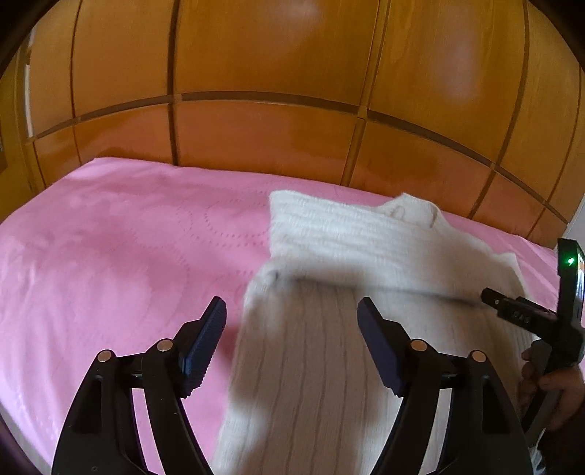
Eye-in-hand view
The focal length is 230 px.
Need the farther of point 197,124 and point 350,402 from the camera.
From the camera's viewpoint, the farther of point 197,124 and point 350,402 is point 197,124.

Say whether point 346,398 is located less than 10 centimeters from the camera that shot this.
no

Does the gap between the lens and point 407,78 exceed 10 centimeters?
yes

please estimate depth for point 206,290
Measure in cm.
The picture puts point 206,290 at a depth of 22.3 centimeters.

how far is it point 197,124 to point 125,255
Measure in cm.
Point 197,124 and point 125,255 are 30.7 centimeters apart.

Could you estimate how far point 125,255 is from the camera (cm)?
The distance between the lens and point 125,255 is 23.4 centimeters.

what depth is point 328,101 at
Measure in cm.
Judging by eye, point 328,101 is 35.6 centimeters from the camera.

Calculate the distance from point 346,398 to point 350,402. Measure in cm.
Going straight from point 346,398 to point 350,402 covers 0.6 centimeters.

